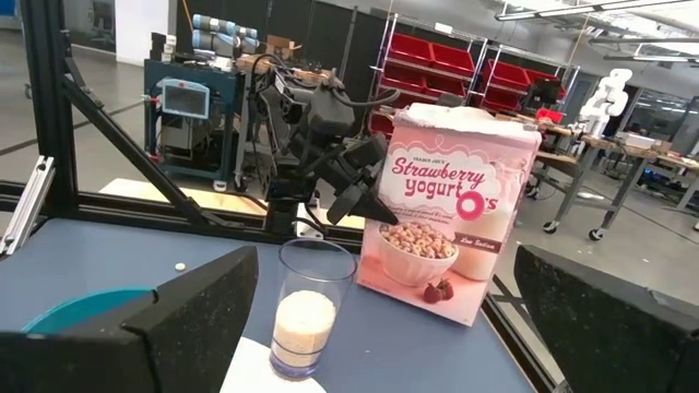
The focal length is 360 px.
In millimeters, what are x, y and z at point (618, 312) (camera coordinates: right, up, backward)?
(53, -23, -70)

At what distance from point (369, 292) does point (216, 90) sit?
2.306 m

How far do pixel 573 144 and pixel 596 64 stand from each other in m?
2.370

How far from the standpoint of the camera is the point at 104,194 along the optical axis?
2.060ft

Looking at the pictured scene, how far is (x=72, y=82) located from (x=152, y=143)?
2.315m

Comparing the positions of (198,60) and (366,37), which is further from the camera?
(366,37)

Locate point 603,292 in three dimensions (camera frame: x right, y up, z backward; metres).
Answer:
(0.053, -0.020, -0.073)

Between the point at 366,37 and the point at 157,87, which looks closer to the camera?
the point at 157,87

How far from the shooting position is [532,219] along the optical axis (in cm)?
357.3

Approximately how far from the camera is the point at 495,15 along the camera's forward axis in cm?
457.4

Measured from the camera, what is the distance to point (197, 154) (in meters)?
2.780

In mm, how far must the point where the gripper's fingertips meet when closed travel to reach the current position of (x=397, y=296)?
493

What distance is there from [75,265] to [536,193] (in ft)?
14.986

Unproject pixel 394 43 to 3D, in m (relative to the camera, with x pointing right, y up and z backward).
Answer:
(0.512, 1.805, -4.092)

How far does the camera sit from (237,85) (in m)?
2.527

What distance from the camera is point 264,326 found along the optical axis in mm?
460

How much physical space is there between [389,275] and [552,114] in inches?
147.87

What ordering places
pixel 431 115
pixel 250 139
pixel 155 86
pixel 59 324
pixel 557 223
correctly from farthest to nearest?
pixel 557 223, pixel 250 139, pixel 155 86, pixel 431 115, pixel 59 324

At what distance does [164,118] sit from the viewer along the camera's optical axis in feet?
8.282

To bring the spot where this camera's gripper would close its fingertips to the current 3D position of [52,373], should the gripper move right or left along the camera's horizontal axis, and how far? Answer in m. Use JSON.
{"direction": "left", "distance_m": 0.047}

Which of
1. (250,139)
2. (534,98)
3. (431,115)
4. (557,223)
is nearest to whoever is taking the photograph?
(431,115)

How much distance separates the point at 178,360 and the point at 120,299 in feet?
1.263

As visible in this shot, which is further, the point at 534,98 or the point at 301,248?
the point at 534,98

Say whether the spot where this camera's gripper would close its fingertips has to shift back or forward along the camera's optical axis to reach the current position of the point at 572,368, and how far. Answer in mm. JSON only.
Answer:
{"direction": "back", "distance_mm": 26}

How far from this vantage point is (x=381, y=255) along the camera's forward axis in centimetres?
57.3

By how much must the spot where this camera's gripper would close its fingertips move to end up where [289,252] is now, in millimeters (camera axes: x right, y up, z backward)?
(-79, -43, -289)

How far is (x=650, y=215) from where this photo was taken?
15.335 ft
